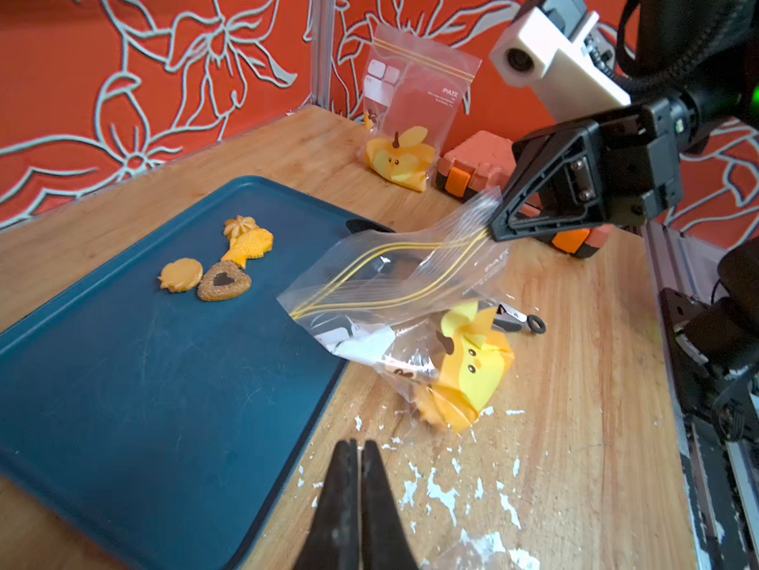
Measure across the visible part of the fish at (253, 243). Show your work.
Actual size ≈ 5.6 cm
Edges: (229, 260), (270, 233)
Size in the image = √((270 − 229)² + (260 − 233)²) = 49 px
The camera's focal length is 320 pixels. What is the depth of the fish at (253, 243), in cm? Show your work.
Distance = focal length × actual size / size in the image = 320 × 5.6 / 49 = 36.6 cm
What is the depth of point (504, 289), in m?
0.41
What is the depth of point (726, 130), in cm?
50.2
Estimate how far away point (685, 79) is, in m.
0.21
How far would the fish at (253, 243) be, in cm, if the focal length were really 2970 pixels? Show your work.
Distance = focal length × actual size / size in the image = 2970 × 5.6 / 49 = 339.4 cm
